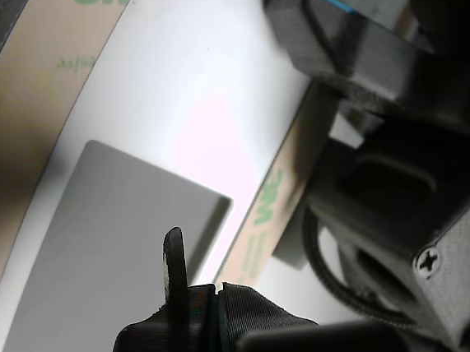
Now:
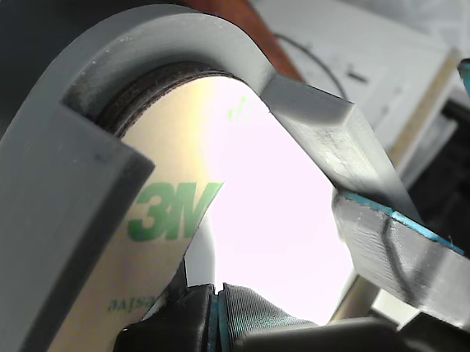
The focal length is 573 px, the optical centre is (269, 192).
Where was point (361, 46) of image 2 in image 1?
out of view
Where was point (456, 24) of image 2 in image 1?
out of view
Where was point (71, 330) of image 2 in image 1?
[23, 82]
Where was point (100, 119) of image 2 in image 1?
out of view
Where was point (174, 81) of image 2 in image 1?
out of view
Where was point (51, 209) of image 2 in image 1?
out of view
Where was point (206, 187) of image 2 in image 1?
out of view
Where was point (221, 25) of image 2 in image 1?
out of view
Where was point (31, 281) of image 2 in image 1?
out of view
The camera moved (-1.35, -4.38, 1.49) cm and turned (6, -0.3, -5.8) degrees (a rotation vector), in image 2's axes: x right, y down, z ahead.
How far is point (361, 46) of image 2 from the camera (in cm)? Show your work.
Same point in image 1: out of view, so can't triangulate
Depth ≈ 186.4 cm
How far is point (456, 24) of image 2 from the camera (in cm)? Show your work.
Same point in image 1: out of view, so can't triangulate
Depth ≈ 209.2 cm
